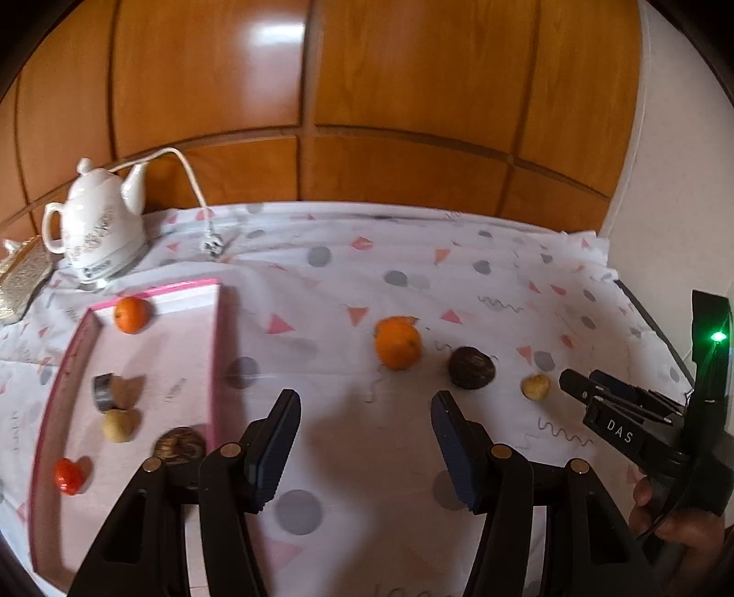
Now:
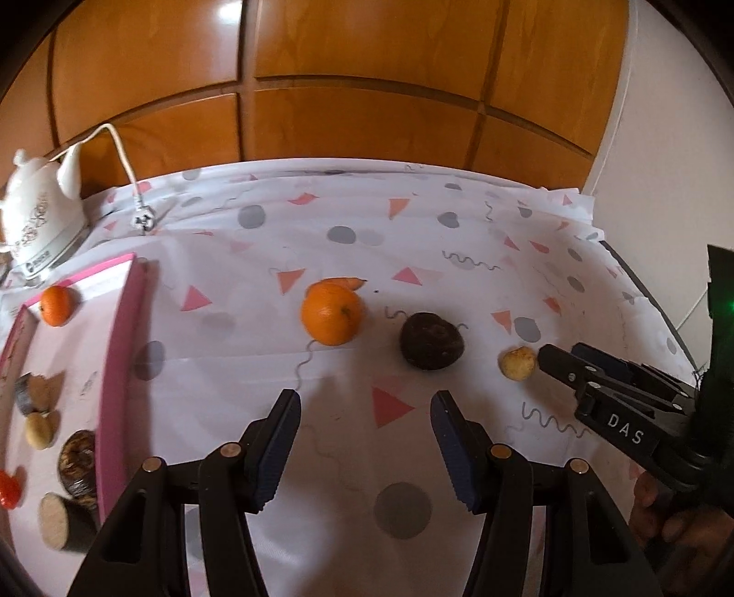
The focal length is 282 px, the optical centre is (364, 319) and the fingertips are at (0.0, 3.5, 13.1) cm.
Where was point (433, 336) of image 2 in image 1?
[473, 364]
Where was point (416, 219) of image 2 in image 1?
[456, 266]
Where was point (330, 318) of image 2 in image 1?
[401, 348]
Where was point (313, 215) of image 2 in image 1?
[371, 259]
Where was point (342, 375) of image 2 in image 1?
[407, 393]
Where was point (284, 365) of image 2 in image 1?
[361, 383]
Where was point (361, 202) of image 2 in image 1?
[411, 250]
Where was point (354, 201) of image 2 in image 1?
[406, 250]
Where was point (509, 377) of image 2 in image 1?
[528, 397]
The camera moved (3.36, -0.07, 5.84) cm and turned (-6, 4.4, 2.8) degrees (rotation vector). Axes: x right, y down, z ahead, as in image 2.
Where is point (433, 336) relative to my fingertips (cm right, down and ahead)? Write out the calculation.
Match in image 1: (473, 364)
Lens distortion: too large to triangulate
Depth by eye ≈ 18.1 cm
Right of the camera = (x - centre x) · depth / focal length = (433 - 364) · 18.1 / 282 = 4.4 cm
Down from the camera = (y - centre y) · depth / focal length = (336 - 319) · 18.1 / 282 = 1.1 cm
Offset = (right, down, depth) - fingertips = (4.4, 1.1, 18.1) - (0.0, 3.5, 13.1) = (4.4, -2.4, 5.0) cm
Between the fingers? no
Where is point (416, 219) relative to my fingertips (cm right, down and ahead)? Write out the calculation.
Match in image 1: (456, 266)
Lens distortion: too large to triangulate
Depth by eye ≈ 31.6 cm
Right of the camera ≈ 6.3 cm
Down from the camera ≈ -12.0 cm
Offset = (right, down, depth) - fingertips = (6.3, -12.0, 31.6) - (0.0, 3.5, 13.1) = (6.3, -15.5, 18.5) cm
Between the fingers? no
